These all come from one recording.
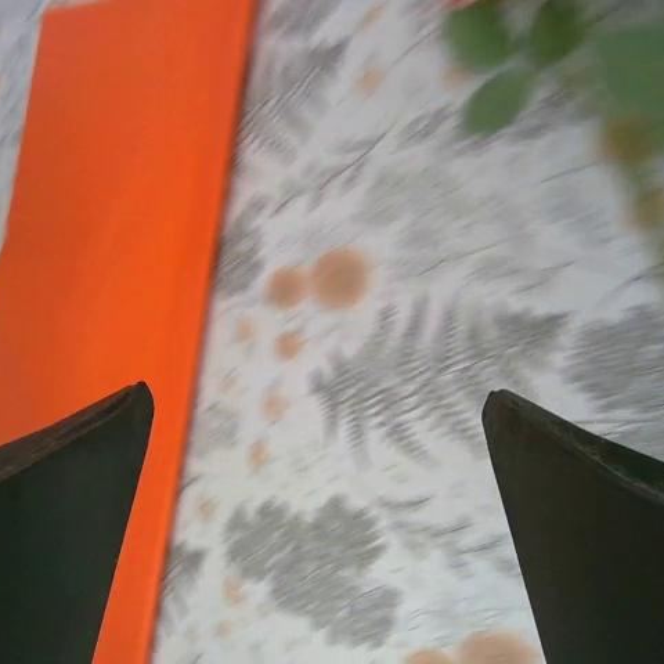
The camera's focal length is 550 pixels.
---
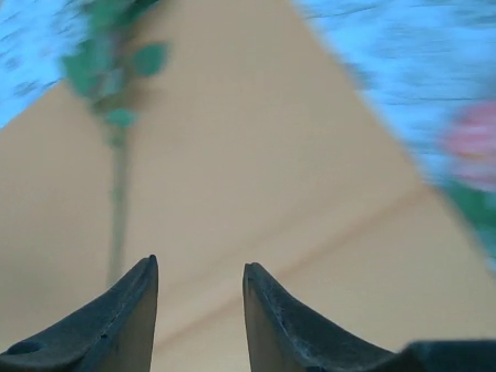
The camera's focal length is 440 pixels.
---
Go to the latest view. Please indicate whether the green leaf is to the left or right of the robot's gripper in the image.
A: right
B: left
B
